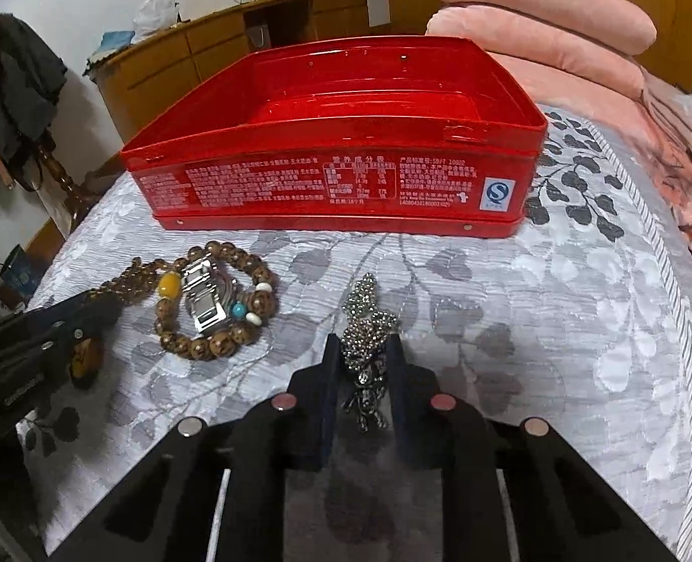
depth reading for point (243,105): 279mm
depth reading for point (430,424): 71mm
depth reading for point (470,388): 110mm
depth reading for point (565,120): 231mm
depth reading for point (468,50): 225mm
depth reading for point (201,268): 142mm
